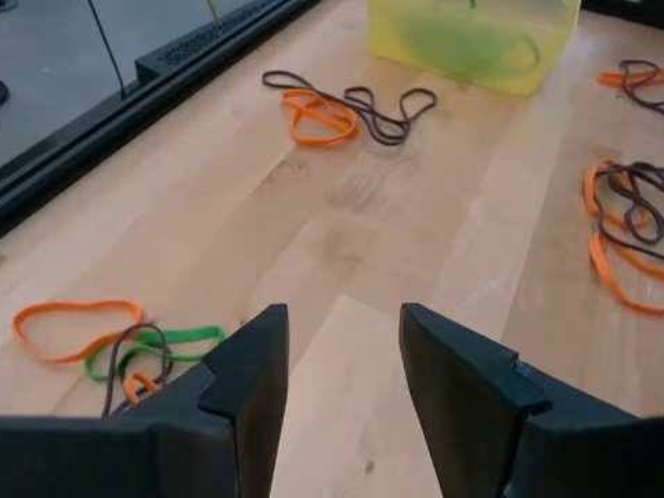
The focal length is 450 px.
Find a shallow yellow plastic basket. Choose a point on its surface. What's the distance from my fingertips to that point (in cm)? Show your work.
Where the fingertips would meet: pixel (345, 331), depth ≈ 11.0 cm
Shallow yellow plastic basket: pixel (489, 42), depth ≈ 40.1 cm
Ahead = object depth − fingertip depth = 40.1 − 11.0 = 29.1 cm
Right of the fingertips ≈ 15.7 cm
Down from the fingertips ≈ -21.0 cm
Straight-line distance = √(ahead² + right² + down²) = √(29.1² + 15.7² + (-21.0)²) = 39.2 cm
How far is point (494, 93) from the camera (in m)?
0.423
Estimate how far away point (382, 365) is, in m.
0.247
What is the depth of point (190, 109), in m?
0.382
